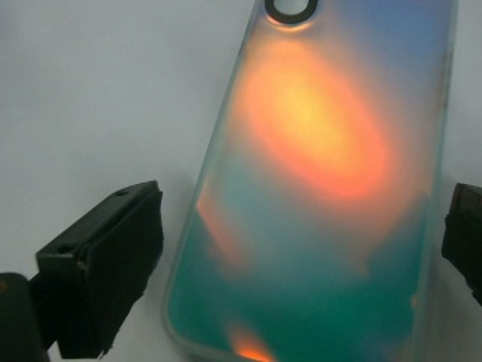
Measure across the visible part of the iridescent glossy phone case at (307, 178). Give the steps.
Physical size ≈ 8.2 cm
Edges: (200, 169), (437, 191)
Apparent size = sqrt((437 - 200)^2 + (191 - 169)^2) = 238 px
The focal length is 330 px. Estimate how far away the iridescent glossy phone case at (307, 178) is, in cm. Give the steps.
Depth = focal length * physical size / apparent size = 330 * 8.2 / 238 = 11.4 cm
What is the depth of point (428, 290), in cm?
10.4
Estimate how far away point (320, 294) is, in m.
0.10
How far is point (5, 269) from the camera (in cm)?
10.8
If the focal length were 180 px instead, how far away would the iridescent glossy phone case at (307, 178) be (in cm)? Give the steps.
Depth = focal length * physical size / apparent size = 180 * 8.2 / 238 = 6.2 cm
